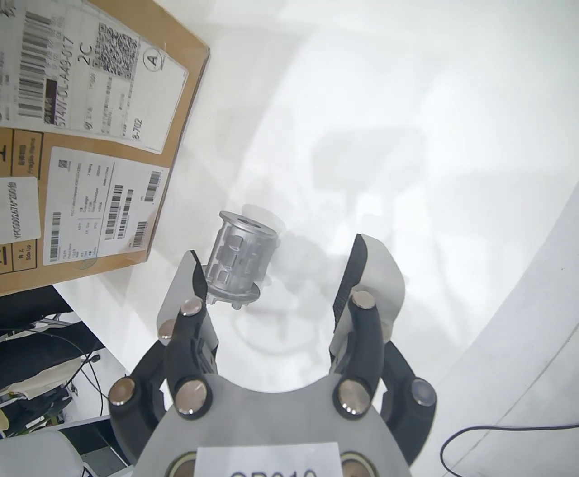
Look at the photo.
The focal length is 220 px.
[INFO] range the table at (362, 136) to point (483, 29): 9.4 cm
[INFO] point (220, 88) ↔ point (305, 205) distance: 13.8 cm
[INFO] measured depth of point (386, 67): 13.9 cm
[INFO] point (234, 17) to point (386, 67) dist: 14.5 cm
[INFO] viewer distance to point (468, 341): 14.1 cm
[INFO] farther item, the table at (362, 136) vs point (305, 205): point (305, 205)
